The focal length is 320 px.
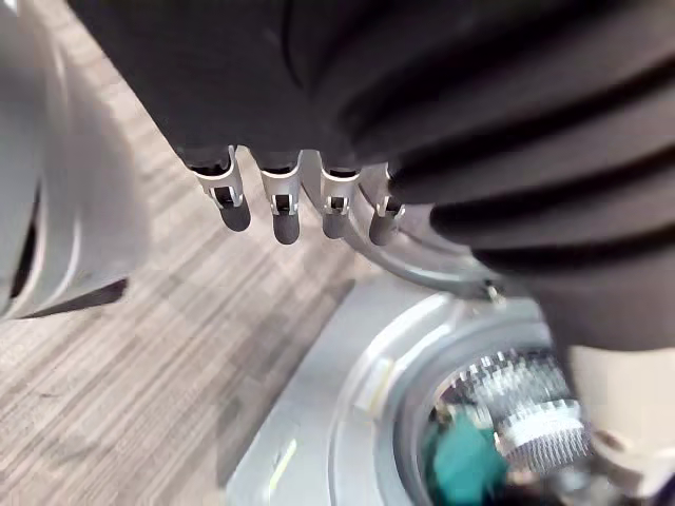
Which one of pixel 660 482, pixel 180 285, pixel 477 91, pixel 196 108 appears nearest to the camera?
pixel 477 91

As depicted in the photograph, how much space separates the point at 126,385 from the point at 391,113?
602 millimetres

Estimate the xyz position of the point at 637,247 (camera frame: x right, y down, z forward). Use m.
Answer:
(0.072, -0.004, 0.079)

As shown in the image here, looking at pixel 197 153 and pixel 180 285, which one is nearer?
pixel 197 153

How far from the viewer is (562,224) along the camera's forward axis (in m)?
0.076

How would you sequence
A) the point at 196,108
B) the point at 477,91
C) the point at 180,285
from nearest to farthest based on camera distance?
1. the point at 477,91
2. the point at 196,108
3. the point at 180,285

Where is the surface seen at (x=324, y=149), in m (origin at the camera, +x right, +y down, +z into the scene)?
(-0.006, -0.032, 0.090)

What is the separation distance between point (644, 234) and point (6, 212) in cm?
23.7

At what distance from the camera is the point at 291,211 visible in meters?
0.168

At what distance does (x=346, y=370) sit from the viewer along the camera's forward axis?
22.90 inches

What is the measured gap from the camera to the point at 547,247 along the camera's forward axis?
0.297 ft

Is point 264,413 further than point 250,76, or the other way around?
point 264,413

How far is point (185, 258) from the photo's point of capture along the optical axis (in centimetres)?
56.3

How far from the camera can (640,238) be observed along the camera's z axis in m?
0.078

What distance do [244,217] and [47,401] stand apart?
0.515 meters

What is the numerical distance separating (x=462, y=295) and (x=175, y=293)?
48.7 cm

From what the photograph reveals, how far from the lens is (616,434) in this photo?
137 millimetres

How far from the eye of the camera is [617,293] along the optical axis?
0.091 m

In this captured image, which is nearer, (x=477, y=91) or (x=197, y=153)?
(x=477, y=91)

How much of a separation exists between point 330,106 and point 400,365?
49.6 centimetres

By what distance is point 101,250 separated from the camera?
0.738 ft

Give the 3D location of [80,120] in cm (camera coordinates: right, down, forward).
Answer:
(-14.6, -7.9, 17.6)
